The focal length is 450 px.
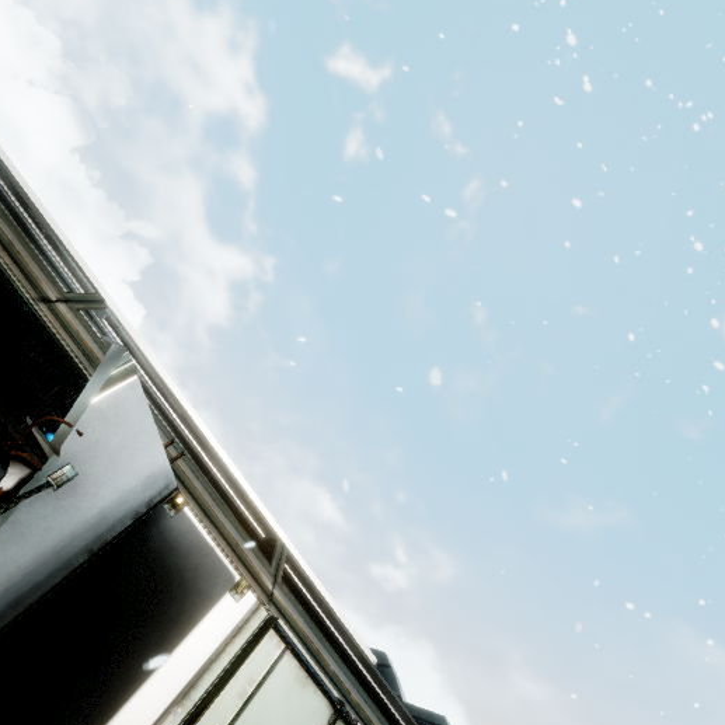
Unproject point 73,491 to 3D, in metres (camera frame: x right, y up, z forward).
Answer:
(-2.03, -0.91, 3.22)

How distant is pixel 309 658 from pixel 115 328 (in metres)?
5.21

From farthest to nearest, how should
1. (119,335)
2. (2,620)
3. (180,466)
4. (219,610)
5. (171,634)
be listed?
(119,335) > (180,466) > (219,610) > (171,634) > (2,620)

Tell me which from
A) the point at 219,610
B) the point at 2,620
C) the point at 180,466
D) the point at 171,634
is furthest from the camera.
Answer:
the point at 180,466

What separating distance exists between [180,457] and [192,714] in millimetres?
2070

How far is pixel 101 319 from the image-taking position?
547cm

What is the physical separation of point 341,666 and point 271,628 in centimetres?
155

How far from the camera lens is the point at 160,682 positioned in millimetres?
3650

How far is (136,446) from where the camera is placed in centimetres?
354

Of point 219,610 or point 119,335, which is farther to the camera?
point 119,335

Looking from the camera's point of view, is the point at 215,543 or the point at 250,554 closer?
the point at 215,543

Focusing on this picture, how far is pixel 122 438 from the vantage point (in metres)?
3.41

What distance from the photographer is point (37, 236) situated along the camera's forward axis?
5.35 m

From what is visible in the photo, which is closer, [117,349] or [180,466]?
[117,349]

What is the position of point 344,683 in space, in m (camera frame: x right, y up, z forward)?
(-0.20, -3.51, 5.00)

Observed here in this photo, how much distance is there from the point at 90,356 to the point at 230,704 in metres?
3.27

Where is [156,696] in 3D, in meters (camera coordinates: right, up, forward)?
(-1.61, -2.61, 3.61)

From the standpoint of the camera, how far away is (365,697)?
5242mm

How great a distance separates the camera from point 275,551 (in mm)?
5360

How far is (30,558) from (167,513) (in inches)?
41.8

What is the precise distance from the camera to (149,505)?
151 inches

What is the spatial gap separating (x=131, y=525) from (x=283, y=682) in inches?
77.4

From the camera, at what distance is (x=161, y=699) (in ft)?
11.9
